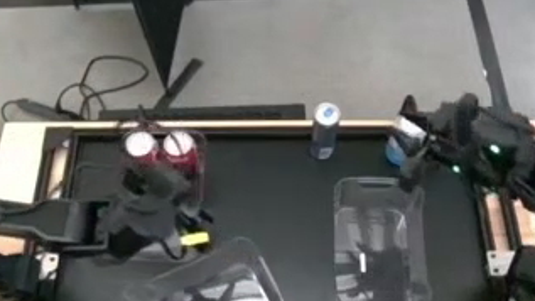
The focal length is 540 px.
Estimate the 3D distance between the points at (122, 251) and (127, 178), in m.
0.148
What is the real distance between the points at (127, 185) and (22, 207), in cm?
18.0
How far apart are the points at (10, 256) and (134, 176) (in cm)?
26.6
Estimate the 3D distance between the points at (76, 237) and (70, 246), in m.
0.015
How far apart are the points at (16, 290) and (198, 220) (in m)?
0.346
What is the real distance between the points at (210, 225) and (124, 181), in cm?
16.4
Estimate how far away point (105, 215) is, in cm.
72.9
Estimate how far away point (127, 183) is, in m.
0.850
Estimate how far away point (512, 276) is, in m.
0.917
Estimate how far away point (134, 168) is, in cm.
82.5
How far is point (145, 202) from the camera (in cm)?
70.3
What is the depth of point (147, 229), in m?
0.691
